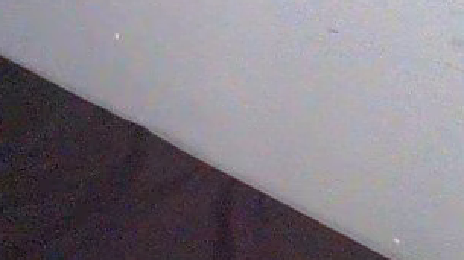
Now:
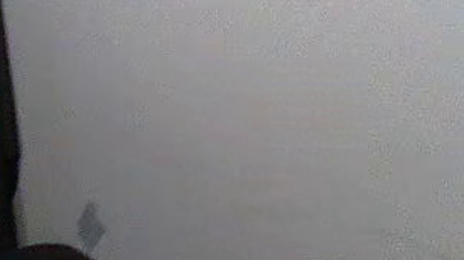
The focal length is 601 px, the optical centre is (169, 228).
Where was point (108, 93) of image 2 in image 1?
out of view
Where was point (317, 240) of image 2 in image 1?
out of view
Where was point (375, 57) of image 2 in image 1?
out of view
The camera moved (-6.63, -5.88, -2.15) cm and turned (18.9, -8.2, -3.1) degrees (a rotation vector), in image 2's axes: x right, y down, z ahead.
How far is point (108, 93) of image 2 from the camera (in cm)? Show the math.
In image 1: out of view, so can't triangulate
Depth by eye ≈ 72.5 cm
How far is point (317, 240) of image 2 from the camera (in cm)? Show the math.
In image 1: out of view, so can't triangulate
Depth by eye ≈ 52.6 cm
